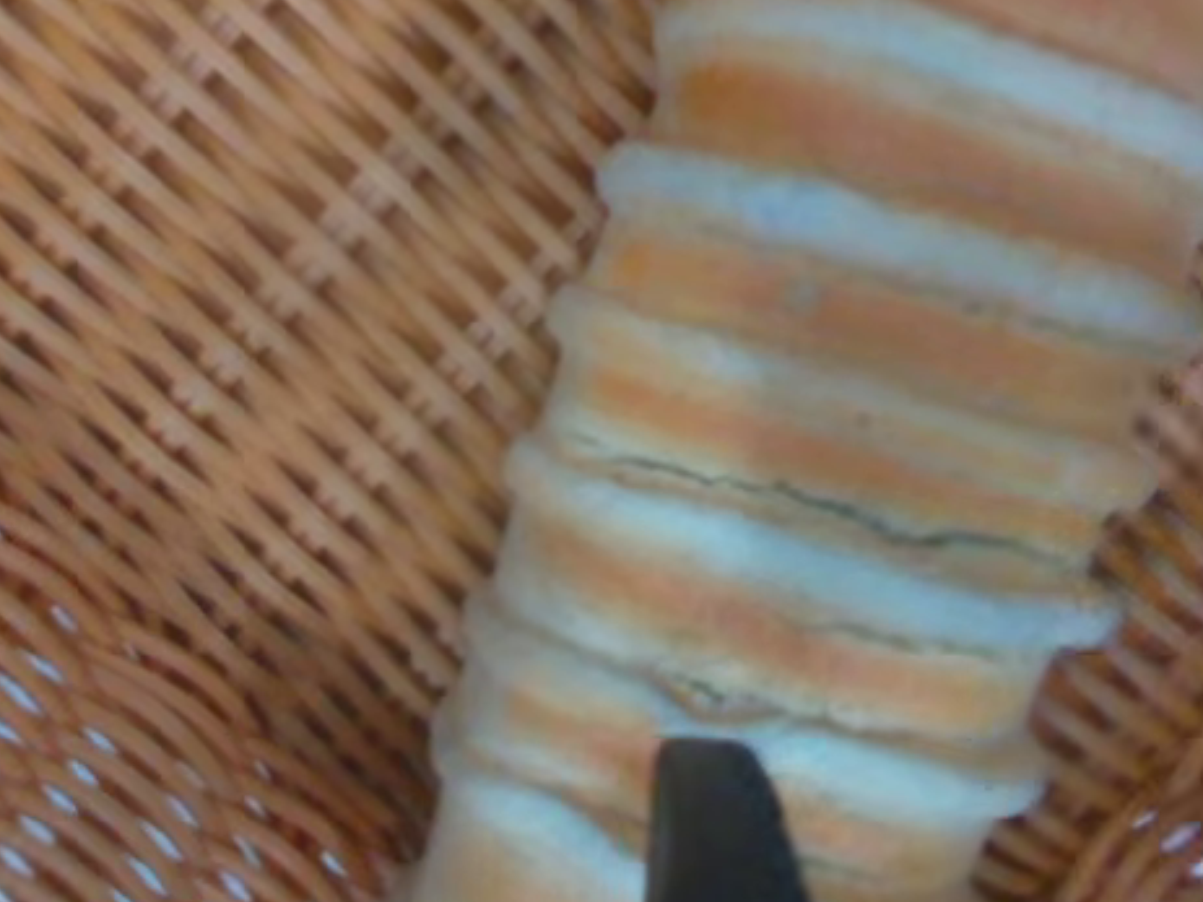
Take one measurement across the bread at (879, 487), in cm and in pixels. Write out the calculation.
Real size ~ 5.5 cm
Edges: (554, 384), (1092, 555)
Size in pixels = sqrt((1092 - 554)**2 + (555 - 384)**2) = 565 px
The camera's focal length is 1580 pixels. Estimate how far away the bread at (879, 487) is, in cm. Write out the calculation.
Depth = focal length * real size / size in pixels = 1580 * 5.5 / 565 = 15.4 cm
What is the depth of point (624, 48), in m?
0.187
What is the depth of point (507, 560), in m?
0.173
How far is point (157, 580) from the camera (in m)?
0.201
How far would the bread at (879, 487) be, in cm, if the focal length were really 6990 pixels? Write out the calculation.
Depth = focal length * real size / size in pixels = 6990 * 5.5 / 565 = 68.0 cm
